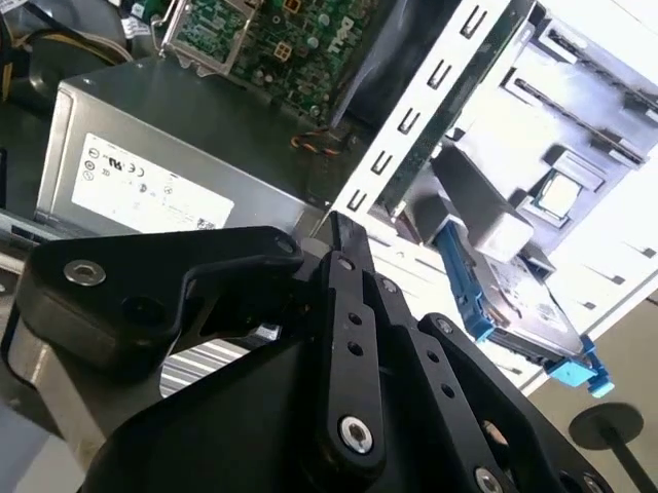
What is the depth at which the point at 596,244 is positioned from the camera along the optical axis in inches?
16.14

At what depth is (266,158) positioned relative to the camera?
237 millimetres

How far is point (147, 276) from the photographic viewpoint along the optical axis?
3.02 inches

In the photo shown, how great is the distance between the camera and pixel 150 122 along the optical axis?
0.651 ft

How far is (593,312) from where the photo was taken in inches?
17.93

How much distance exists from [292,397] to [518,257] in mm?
359

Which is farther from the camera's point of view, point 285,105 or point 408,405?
point 285,105

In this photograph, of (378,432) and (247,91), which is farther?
(247,91)

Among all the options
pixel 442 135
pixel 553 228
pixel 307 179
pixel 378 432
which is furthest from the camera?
pixel 553 228

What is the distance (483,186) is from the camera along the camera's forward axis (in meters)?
0.278

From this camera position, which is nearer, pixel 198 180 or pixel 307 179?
pixel 198 180

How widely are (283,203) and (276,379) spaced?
0.492 feet

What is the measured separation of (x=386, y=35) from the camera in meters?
0.175

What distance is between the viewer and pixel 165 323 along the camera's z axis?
69 mm

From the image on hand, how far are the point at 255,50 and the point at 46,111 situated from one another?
0.611 ft

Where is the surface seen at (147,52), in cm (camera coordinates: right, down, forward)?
(-14.2, -15.2, 31.6)

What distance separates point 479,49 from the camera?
26.9 cm

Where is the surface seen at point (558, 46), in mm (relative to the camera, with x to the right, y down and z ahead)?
(167, -144, 291)

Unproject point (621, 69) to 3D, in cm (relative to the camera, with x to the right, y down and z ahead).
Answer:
(23.1, -13.9, 31.7)

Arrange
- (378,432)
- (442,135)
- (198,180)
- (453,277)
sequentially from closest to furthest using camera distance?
(378,432)
(198,180)
(442,135)
(453,277)

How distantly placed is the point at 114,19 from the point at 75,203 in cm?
17.4

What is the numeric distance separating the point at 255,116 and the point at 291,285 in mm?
205

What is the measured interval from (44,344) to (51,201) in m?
0.187
